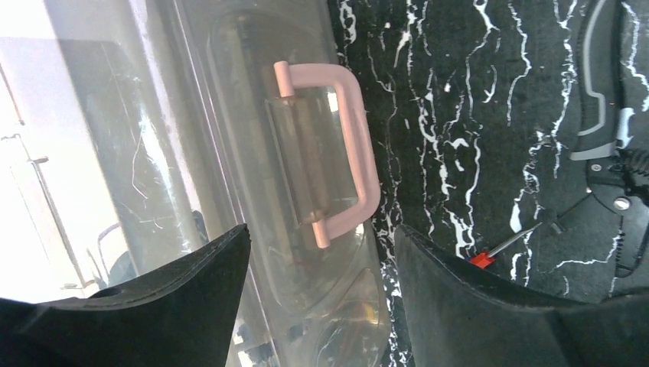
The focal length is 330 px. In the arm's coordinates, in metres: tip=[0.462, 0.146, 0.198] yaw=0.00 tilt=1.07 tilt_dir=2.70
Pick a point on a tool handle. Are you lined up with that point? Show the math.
Tool handle: pixel (598, 50)
Going straight down, the gripper lands at: (531, 148)
Error right in the picture ≈ 0.021 m
Error up in the picture ≈ 0.067 m
Picture right, in the arm's axes = (cos(yaw), sin(yaw)) = (cos(0.00), sin(0.00)) = (1.000, 0.000)
Picture up, in the arm's axes = (-sin(yaw), cos(yaw)) = (0.000, 1.000)
Move = error right × picture right + error up × picture up = 0.021 × (1.000, 0.000) + 0.067 × (0.000, 1.000) = (0.021, 0.067) m
Goal = tip + move = (0.462, 0.146) + (0.021, 0.067) = (0.483, 0.213) m
Length of the move = √(0.021² + 0.067²) = 0.070 m
Lined up (within 0.02 m)? 0.070 ≥ 0.02, so no
